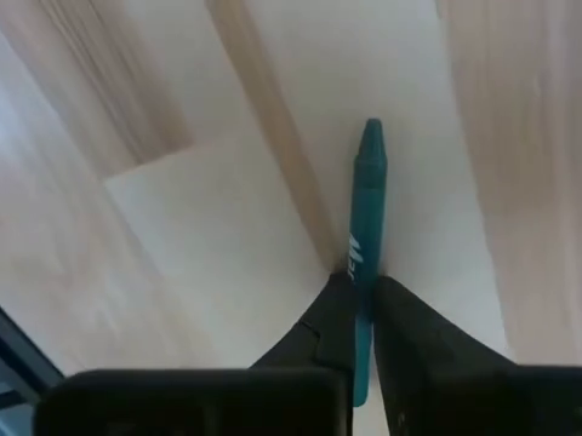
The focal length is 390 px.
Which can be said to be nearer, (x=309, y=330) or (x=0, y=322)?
(x=309, y=330)

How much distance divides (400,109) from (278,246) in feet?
0.128

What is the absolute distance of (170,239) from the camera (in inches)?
3.50

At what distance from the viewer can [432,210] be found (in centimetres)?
8.3

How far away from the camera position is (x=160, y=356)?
10.4 centimetres

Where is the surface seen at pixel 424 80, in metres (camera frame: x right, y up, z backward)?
(0.025, 0.026, -0.072)

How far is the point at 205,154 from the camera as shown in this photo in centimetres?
8.0

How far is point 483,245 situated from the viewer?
86 mm

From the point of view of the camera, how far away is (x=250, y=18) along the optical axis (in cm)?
7.0

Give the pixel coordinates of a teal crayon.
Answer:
(364, 206)

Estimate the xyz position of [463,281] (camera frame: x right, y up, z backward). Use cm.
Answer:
(4.1, -1.5, -9.1)

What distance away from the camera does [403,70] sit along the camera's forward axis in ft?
0.236

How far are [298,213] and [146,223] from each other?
1.30 inches

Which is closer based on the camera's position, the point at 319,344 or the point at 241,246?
the point at 319,344

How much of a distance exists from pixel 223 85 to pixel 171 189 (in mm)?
24

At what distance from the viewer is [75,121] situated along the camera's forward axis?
0.259 ft

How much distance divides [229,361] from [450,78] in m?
0.085
